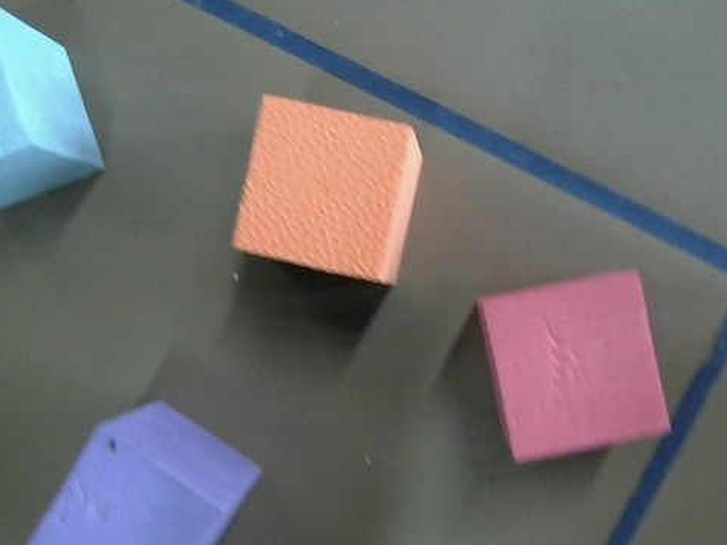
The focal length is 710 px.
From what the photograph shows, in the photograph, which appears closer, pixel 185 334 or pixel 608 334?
pixel 608 334

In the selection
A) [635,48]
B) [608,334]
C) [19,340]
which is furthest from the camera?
[19,340]

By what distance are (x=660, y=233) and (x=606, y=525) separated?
136mm

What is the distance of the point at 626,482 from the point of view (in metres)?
0.314

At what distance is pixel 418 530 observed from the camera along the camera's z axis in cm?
32.6

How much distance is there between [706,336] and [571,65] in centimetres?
13.7

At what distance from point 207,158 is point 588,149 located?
0.177 metres

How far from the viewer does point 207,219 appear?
1.121ft

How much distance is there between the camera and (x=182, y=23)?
0.344 metres

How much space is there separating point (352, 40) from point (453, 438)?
19.1 centimetres

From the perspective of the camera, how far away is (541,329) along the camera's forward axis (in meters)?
0.265

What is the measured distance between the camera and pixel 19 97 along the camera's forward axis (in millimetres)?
298

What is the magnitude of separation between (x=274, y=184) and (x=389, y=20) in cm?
10.9

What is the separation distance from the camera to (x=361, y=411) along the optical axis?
0.331m

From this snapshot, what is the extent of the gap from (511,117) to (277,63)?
0.367 feet

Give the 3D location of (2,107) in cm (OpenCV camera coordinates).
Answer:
(-14.4, -6.6, 29.4)

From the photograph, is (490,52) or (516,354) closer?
(516,354)

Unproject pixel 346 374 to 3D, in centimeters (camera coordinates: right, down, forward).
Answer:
(-0.8, 4.8, 33.2)

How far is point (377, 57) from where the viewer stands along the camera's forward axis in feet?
1.088

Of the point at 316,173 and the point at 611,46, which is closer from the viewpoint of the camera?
the point at 316,173

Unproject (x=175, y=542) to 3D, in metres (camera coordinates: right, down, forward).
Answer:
(-0.074, 0.107, 0.281)

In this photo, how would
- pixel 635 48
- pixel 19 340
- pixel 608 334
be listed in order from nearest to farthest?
pixel 608 334 → pixel 635 48 → pixel 19 340

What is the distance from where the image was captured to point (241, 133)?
0.340 m
